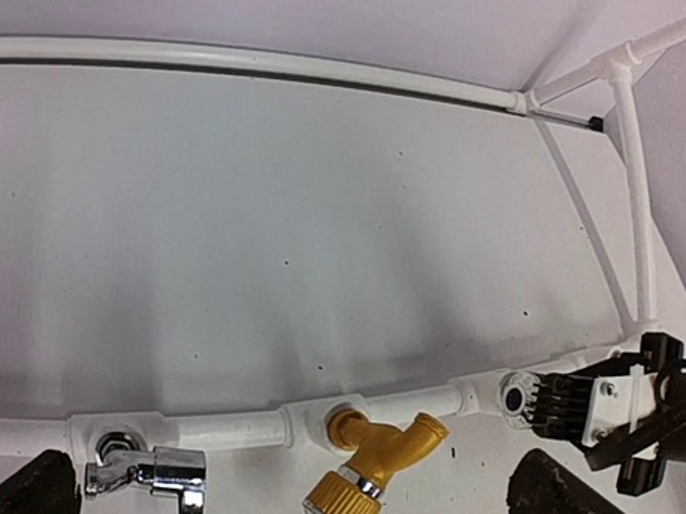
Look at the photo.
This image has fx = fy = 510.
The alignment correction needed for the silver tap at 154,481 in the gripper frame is 3.1 inches left and 5.6 inches down.
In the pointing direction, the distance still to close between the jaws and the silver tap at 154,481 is 3.8 inches.
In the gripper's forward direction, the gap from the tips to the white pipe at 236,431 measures 7.2 inches.
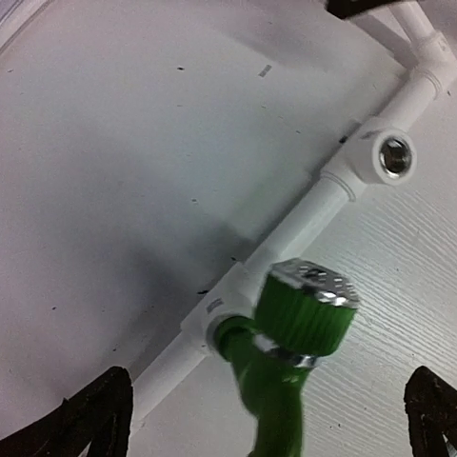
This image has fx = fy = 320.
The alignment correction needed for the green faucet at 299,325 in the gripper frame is 0.4 inches right and 0.3 inches up.
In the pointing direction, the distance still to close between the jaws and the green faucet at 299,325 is 0.8 inches.
